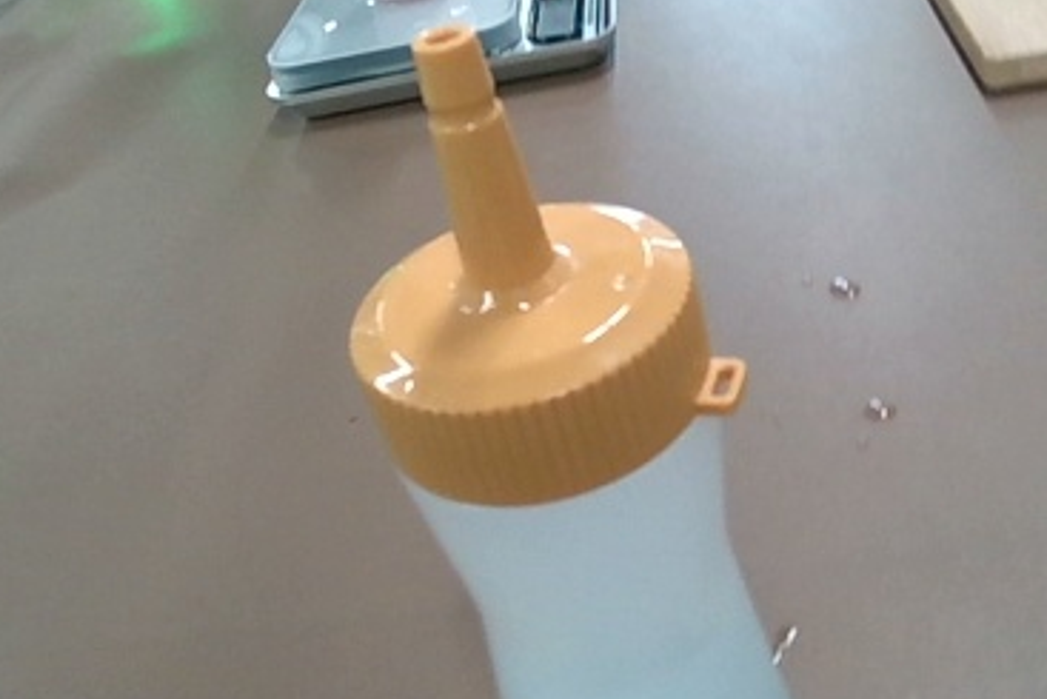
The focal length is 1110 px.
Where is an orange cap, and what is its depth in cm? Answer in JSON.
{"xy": [534, 360], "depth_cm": 14.9}
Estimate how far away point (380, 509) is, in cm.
36.8
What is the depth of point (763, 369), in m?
0.387
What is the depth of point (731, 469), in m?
0.352
